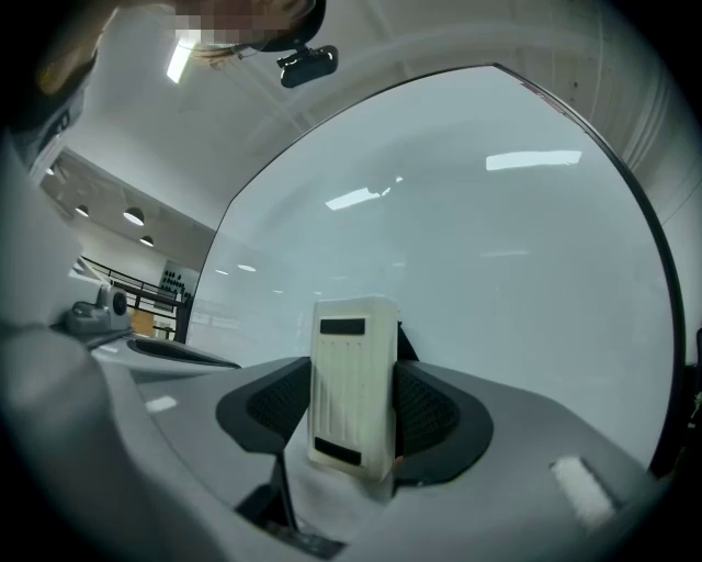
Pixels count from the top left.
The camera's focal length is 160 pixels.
**Need depth of the spot at pixel (250, 161) from the camera. (Unit: meters)**
2.47 meters

**Estimate the distance from the camera to the spot at pixel (234, 179). (Unit: meters)**
2.33 meters

**Estimate the distance from the camera to the spot at pixel (240, 159). (Unit: meters)**
2.30 meters

**Depth reading at the spot at pixel (215, 190)? (Unit: meters)**
2.10 meters

